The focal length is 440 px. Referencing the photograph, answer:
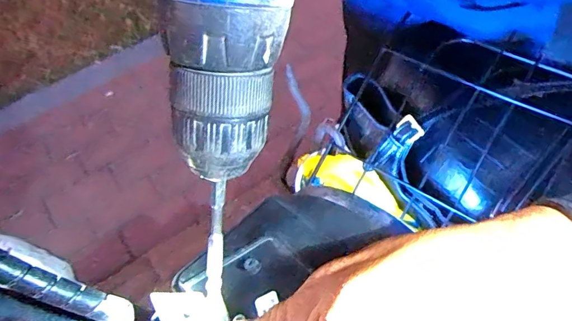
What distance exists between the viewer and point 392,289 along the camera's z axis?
0.15 meters

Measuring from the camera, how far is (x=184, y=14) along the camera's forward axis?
0.14 m

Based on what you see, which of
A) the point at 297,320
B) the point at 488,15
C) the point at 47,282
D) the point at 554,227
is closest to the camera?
the point at 554,227

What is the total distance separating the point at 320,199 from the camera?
0.952 ft

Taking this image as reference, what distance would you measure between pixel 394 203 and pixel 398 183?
0.94 inches

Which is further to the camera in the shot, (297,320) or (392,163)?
(392,163)

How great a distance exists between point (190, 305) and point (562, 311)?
15.6cm

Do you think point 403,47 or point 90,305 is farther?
point 403,47

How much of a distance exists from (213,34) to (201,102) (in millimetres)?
26

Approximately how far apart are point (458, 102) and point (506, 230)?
1.027ft

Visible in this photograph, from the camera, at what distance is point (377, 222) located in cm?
27.5

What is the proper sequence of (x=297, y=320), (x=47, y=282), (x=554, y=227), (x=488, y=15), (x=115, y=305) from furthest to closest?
(x=488, y=15) → (x=115, y=305) → (x=47, y=282) → (x=297, y=320) → (x=554, y=227)

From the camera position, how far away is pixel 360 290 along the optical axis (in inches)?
6.07

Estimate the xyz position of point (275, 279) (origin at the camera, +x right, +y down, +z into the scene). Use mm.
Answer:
(-6, 65, 239)

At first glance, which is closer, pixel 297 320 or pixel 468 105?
pixel 297 320

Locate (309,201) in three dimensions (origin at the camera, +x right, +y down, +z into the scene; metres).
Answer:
(0.016, 0.027, 0.290)

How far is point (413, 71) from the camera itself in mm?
456

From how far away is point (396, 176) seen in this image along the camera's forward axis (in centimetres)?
46.3

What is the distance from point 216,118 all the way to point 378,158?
1.071 ft

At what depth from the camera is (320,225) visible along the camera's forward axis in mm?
274

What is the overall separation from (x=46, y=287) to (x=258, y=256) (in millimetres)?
108

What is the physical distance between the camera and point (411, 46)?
1.493ft

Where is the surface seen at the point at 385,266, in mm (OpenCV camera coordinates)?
(36, 38, 157)
